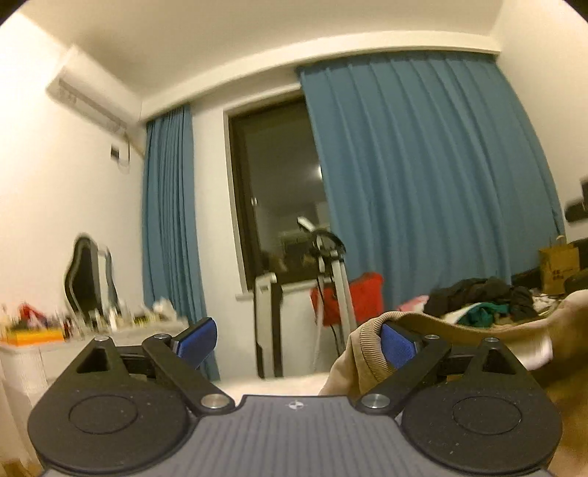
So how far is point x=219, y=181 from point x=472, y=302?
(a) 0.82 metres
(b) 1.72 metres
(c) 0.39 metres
b
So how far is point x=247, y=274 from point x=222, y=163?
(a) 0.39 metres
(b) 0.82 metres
b
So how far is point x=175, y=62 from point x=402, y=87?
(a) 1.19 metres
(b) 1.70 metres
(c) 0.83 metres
b
